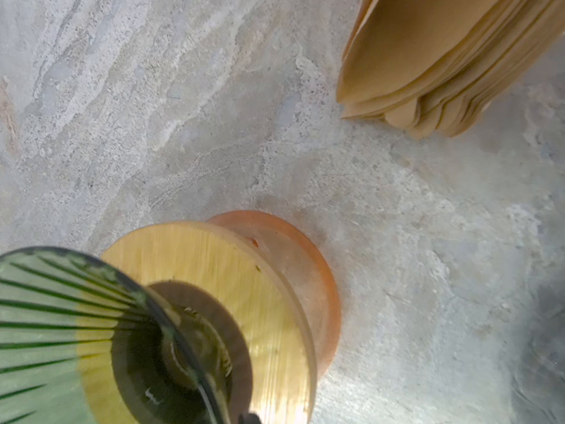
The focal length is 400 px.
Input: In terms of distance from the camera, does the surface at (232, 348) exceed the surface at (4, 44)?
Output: No
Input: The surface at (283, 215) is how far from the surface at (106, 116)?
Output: 142 millimeters
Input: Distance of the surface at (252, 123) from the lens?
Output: 235 millimeters
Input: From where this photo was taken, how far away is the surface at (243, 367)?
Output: 136 millimeters
